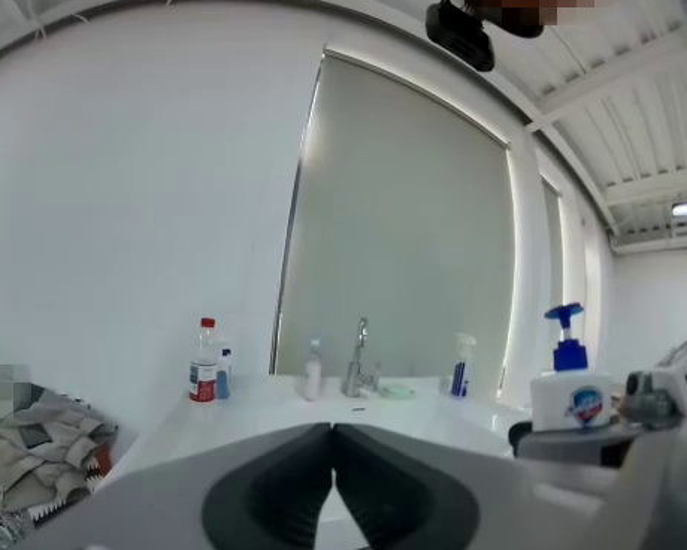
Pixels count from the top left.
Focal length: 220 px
Tell me: the point at x=487, y=130 or the point at x=436, y=407, which is nearer the camera?
=> Should be the point at x=436, y=407.
Work out how far the point at x=472, y=168 is from the point at x=375, y=353.
=> Close to 50 inches.
Can you measure the point at x=145, y=196 to the point at x=487, y=130?
=> About 80 inches.
Please estimate how far the point at x=383, y=374 lies from the point at x=421, y=244.
=> Straight line: 25 inches.
farther from camera: the point at x=472, y=168 than the point at x=421, y=244?
=> yes
